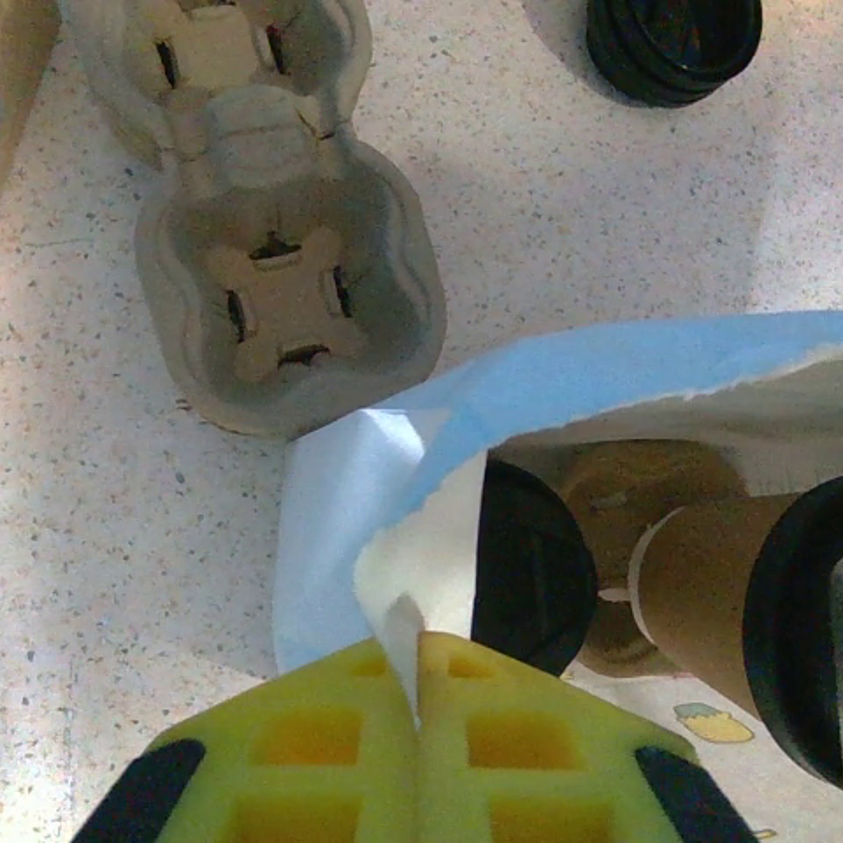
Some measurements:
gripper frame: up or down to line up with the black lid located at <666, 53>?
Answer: up
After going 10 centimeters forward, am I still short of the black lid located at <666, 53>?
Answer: yes
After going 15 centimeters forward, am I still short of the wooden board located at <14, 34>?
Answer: yes
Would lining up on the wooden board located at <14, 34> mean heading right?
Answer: no
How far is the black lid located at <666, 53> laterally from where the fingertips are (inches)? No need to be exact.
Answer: 5 to the right
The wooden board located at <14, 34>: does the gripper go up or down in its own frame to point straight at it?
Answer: up
